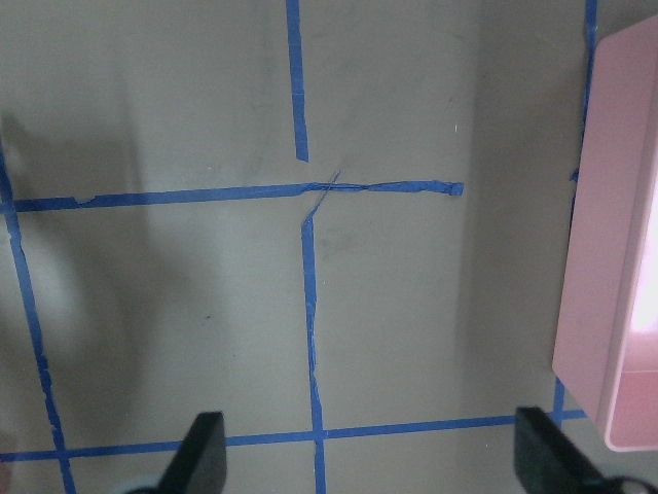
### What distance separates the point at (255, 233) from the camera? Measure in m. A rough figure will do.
Roughly 0.40 metres

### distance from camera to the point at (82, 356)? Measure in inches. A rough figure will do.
Roughly 17 inches

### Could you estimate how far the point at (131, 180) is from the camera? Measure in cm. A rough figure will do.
Roughly 39 centimetres

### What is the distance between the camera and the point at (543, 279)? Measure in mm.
Roughly 427 millimetres

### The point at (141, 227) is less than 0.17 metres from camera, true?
No

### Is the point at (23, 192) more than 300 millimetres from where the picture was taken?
Yes

